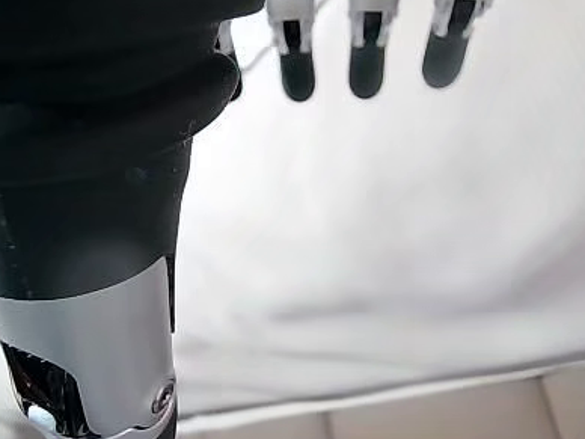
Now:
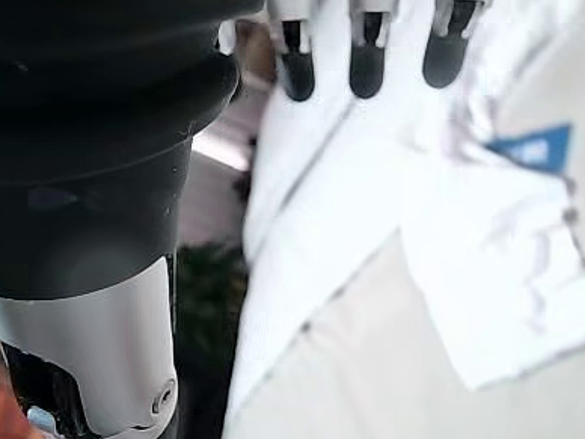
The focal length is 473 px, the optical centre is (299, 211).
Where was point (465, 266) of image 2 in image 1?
out of view
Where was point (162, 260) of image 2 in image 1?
on the gripper
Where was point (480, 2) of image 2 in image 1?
on the gripper
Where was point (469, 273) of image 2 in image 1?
hidden
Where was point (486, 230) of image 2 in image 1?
out of view
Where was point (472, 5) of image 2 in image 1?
on the gripper
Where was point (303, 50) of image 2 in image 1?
on the gripper
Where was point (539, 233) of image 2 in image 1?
out of view
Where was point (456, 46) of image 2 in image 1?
on the gripper
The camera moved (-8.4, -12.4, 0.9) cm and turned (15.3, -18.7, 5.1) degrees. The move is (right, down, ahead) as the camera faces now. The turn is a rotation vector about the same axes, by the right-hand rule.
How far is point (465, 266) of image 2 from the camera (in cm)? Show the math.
Same point in image 1: out of view, so can't triangulate
Estimated depth ≈ 45.8 cm
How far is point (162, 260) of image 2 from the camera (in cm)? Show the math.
Same point in image 1: it moves with the camera, so can't triangulate
Estimated depth ≈ 7.1 cm
